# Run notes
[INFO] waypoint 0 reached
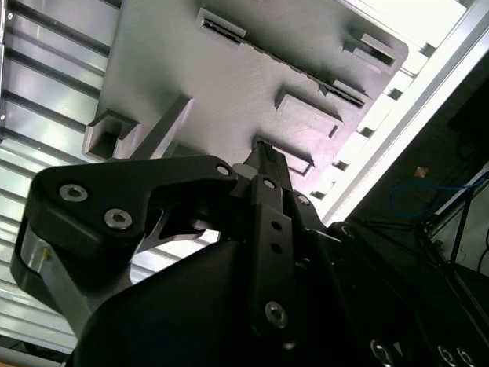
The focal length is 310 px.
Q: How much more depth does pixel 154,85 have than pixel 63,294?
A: 192 millimetres
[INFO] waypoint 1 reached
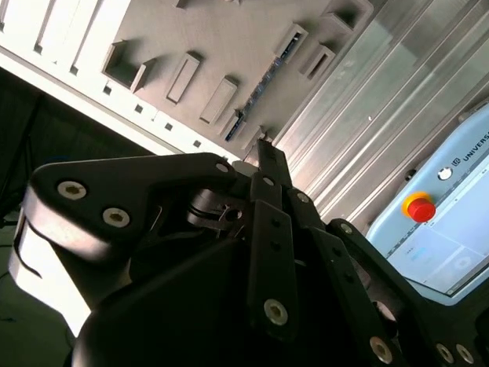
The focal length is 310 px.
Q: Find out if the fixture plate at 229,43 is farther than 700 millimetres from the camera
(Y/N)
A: N
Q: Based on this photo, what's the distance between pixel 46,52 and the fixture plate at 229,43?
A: 202 millimetres
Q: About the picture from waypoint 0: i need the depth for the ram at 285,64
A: 247 millimetres
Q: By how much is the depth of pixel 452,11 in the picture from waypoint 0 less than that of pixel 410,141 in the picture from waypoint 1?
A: 160 millimetres
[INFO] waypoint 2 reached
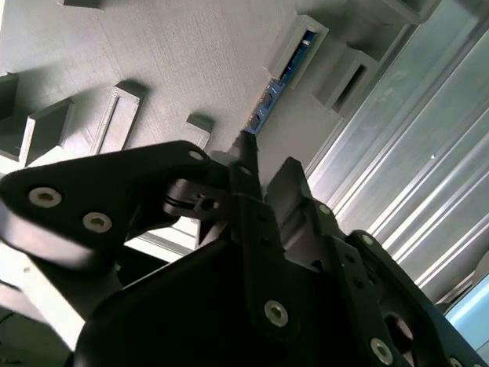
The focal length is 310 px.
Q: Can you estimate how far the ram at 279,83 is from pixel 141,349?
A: 153 millimetres
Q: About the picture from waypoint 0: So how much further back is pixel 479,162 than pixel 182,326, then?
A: 1103 millimetres
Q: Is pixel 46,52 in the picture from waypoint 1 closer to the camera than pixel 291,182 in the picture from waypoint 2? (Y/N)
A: N
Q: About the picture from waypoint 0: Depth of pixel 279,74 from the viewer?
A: 256 millimetres
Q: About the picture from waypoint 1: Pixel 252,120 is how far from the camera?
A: 370 millimetres
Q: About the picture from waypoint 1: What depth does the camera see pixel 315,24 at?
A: 322 millimetres
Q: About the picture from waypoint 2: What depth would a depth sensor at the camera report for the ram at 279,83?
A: 175 millimetres
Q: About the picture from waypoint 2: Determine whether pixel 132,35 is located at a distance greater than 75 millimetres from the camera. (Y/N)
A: Y
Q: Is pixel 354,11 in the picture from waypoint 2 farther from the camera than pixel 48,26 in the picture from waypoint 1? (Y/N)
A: N
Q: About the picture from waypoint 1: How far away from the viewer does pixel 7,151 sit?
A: 1231 millimetres
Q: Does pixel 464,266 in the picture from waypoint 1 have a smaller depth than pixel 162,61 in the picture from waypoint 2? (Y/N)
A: N
